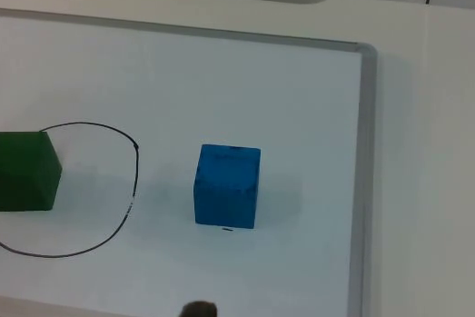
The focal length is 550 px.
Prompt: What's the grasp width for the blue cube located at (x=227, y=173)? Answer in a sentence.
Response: A gripper closing on the blue cube located at (x=227, y=173) needs an opening of about 4.9 centimeters.

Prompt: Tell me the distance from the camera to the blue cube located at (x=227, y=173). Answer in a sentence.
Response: The scene depth at the blue cube located at (x=227, y=173) is 43.8 centimeters.

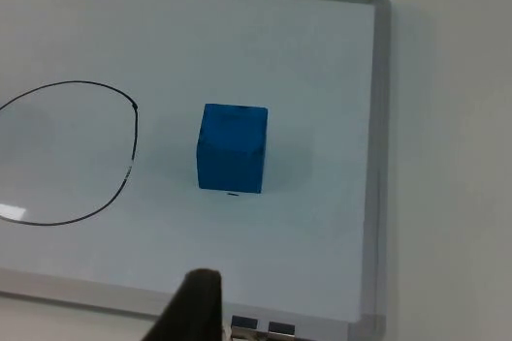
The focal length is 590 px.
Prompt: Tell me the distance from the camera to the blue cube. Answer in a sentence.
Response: The scene depth at the blue cube is 43.8 centimeters.

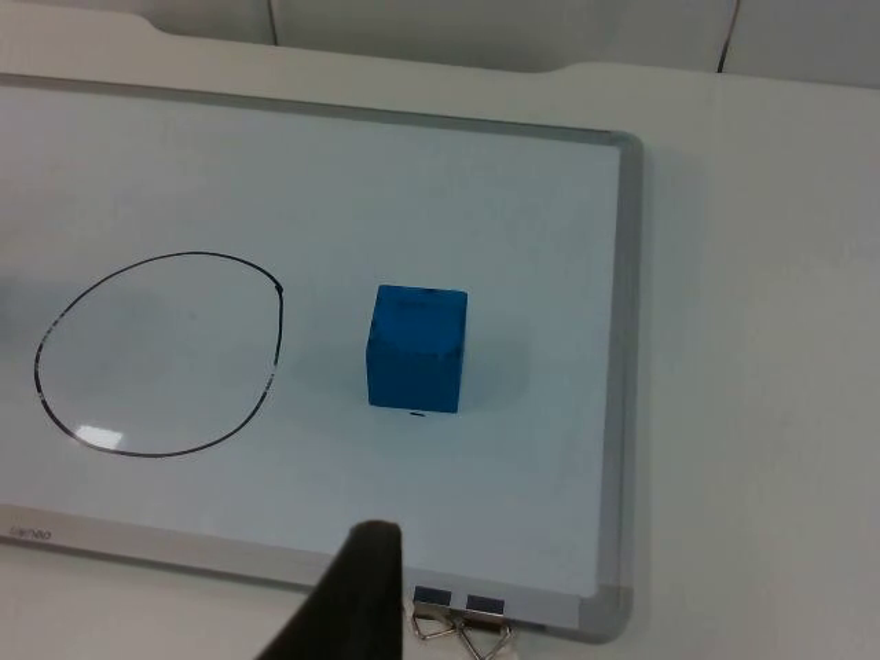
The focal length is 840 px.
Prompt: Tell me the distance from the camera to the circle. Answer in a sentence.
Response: The scene depth at the circle is 48.9 centimeters.

